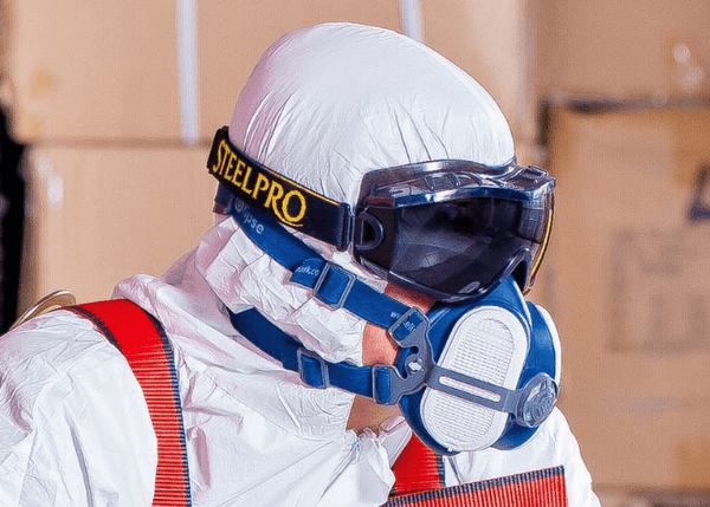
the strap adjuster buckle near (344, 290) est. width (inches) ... 1.1
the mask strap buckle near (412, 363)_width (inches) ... 1.5
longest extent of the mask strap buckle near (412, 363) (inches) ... 2.7
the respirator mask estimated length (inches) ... 11.5
